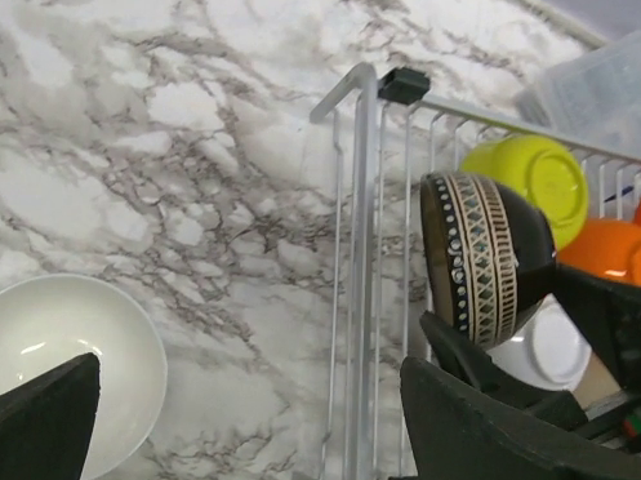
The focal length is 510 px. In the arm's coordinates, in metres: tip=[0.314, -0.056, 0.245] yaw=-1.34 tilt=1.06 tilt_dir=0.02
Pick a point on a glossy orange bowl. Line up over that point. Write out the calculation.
Glossy orange bowl: at (613, 249)
Where the gripper would land: (155, 374)
Gap right in the picture ≈ 0.353 m
Gap up in the picture ≈ 0.099 m
Picture right, in the arm's axes = (cos(yaw), sin(yaw)) = (cos(-1.34), sin(-1.34)) = (0.229, -0.973)
Picture up, in the arm's axes = (-sin(yaw), cos(yaw)) = (0.973, 0.229)
Move = gap right × picture right + gap up × picture up = 0.353 × (0.229, -0.973) + 0.099 × (0.973, 0.229) = (0.177, -0.321) m
Target = tip + move = (0.314, -0.056) + (0.177, -0.321) = (0.491, -0.377) m
Distance to move = √(0.177² + (-0.321)²) = 0.367 m
Already lined up (within 0.02 m)? 0.367 ≥ 0.02, so no
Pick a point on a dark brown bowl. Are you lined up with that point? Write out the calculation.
Dark brown bowl: at (488, 240)
Where the gripper would land: (155, 374)
Gap right in the picture ≈ 0.140 m
Gap up in the picture ≈ 0.065 m
Picture right, in the arm's axes = (cos(yaw), sin(yaw)) = (cos(-1.34), sin(-1.34)) = (0.229, -0.973)
Picture up, in the arm's axes = (-sin(yaw), cos(yaw)) = (0.973, 0.229)
Move = gap right × picture right + gap up × picture up = 0.140 × (0.229, -0.973) + 0.065 × (0.973, 0.229) = (0.095, -0.121) m
Target = tip + move = (0.314, -0.056) + (0.095, -0.121) = (0.409, -0.177) m
Distance to move = √(0.095² + (-0.121)²) = 0.154 m
Lined up (within 0.02 m)? 0.154 ≥ 0.02, so no
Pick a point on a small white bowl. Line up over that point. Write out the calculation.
Small white bowl: at (547, 355)
Where the gripper would land: (155, 374)
Gap right in the picture ≈ 0.266 m
Gap up in the picture ≈ 0.013 m
Picture right, in the arm's axes = (cos(yaw), sin(yaw)) = (cos(-1.34), sin(-1.34)) = (0.229, -0.973)
Picture up, in the arm's axes = (-sin(yaw), cos(yaw)) = (0.973, 0.229)
Move = gap right × picture right + gap up × picture up = 0.266 × (0.229, -0.973) + 0.013 × (0.973, 0.229) = (0.074, -0.256) m
Target = tip + move = (0.314, -0.056) + (0.074, -0.256) = (0.388, -0.312) m
Distance to move = √(0.074² + (-0.256)²) = 0.266 m
Already lined up (within 0.02 m)? 0.266 ≥ 0.02, so no
